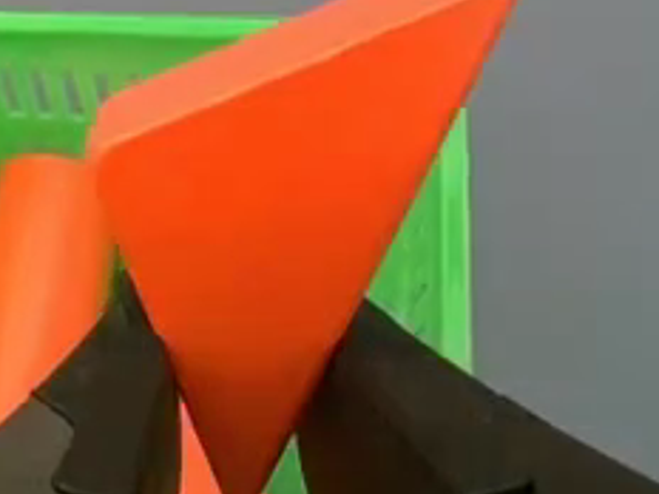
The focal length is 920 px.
1. Pick the nearer of the spot at x=382, y=126 and the spot at x=9, y=282.
spot at x=382, y=126
2. Check whether the distance from the camera to the red wedge at x=299, y=222 is below 10 centimetres. Yes or no?
yes
3. How far back from the lens is the spot at x=305, y=4 (centimeters)?
25.5
